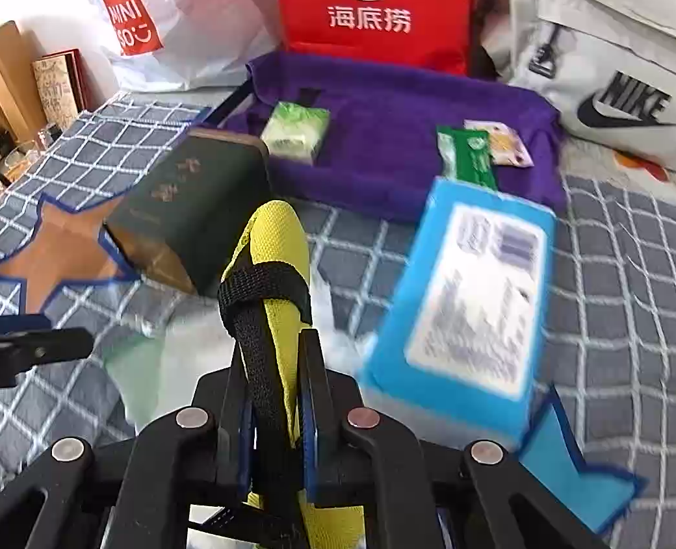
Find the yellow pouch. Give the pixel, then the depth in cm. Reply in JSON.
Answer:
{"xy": [273, 264], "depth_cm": 11.1}

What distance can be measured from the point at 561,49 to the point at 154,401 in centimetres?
48.8

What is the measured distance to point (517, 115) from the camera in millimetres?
388

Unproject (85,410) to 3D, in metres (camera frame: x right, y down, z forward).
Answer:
(-0.171, 0.100, 0.228)

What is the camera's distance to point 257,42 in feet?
1.460

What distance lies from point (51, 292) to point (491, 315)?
341mm

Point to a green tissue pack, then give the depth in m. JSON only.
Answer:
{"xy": [296, 128], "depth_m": 0.355}

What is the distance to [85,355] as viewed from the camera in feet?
0.635

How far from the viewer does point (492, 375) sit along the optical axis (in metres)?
0.187

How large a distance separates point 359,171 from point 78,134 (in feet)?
1.269

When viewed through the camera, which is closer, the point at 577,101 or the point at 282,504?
the point at 282,504

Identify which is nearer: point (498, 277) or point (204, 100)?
point (498, 277)

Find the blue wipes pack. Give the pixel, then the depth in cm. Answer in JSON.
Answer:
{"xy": [465, 303], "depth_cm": 21.1}

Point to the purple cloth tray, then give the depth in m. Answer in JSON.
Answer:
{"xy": [400, 102], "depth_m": 0.425}

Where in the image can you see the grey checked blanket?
(660,290)

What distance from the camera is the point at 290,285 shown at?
0.112 m

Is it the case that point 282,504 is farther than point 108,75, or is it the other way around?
point 108,75

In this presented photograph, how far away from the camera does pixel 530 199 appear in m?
0.314

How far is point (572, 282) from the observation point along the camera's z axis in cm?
28.1

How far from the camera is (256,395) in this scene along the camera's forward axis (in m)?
0.093

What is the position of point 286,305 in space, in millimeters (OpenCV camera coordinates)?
(-14, 9, 110)

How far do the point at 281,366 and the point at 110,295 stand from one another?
254 millimetres
